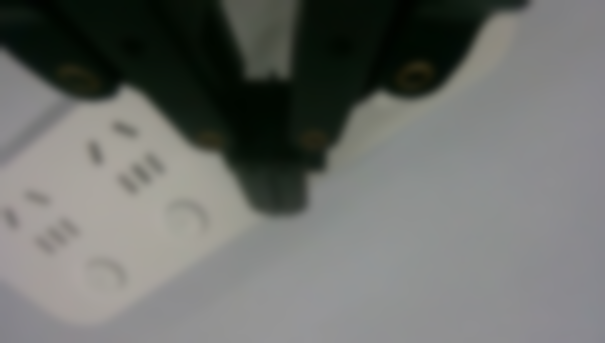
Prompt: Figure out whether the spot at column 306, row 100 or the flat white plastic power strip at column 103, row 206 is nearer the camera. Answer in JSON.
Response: {"answer": "spot at column 306, row 100"}

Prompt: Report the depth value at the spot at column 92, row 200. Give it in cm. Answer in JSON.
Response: {"answer_cm": 11.0}

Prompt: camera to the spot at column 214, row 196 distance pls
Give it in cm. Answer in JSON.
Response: {"answer_cm": 11.2}

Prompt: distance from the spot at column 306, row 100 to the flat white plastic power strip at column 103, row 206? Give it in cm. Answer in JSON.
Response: {"answer_cm": 9.0}

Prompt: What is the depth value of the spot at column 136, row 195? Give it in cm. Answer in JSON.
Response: {"answer_cm": 11.0}

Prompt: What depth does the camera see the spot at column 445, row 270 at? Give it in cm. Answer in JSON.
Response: {"answer_cm": 16.8}

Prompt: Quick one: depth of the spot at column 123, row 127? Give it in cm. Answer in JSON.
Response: {"answer_cm": 10.3}

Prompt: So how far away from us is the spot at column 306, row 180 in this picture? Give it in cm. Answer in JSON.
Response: {"answer_cm": 9.3}

